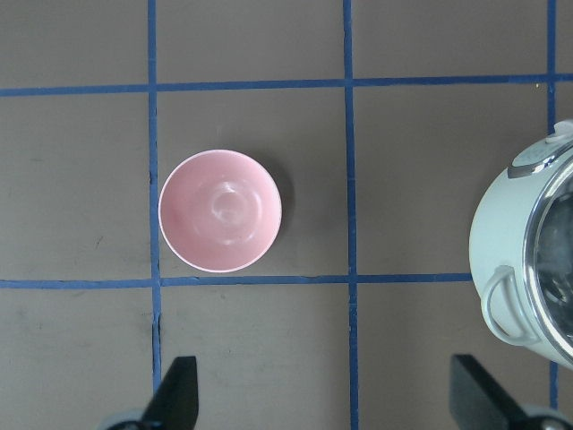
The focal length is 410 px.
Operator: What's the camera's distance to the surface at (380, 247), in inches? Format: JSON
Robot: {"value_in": 20}
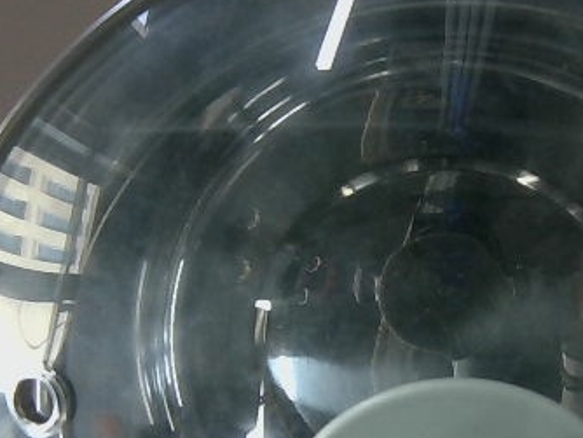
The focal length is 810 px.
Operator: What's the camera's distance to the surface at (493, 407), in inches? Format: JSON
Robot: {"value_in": 6}
